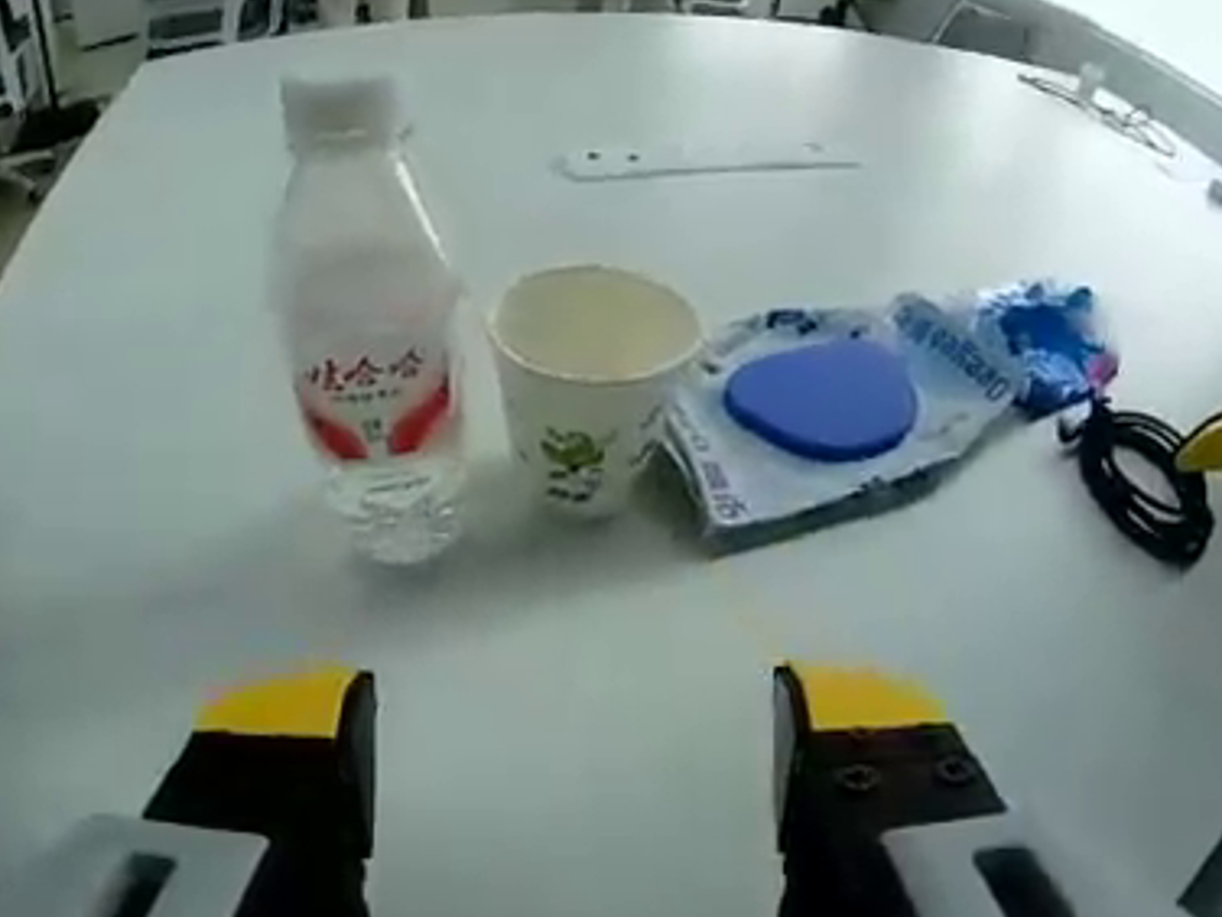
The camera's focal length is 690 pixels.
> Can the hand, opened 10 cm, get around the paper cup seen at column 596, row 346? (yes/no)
Yes.
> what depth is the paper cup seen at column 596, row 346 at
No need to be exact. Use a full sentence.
Looking through the camera, the paper cup seen at column 596, row 346 is about 26 cm away.
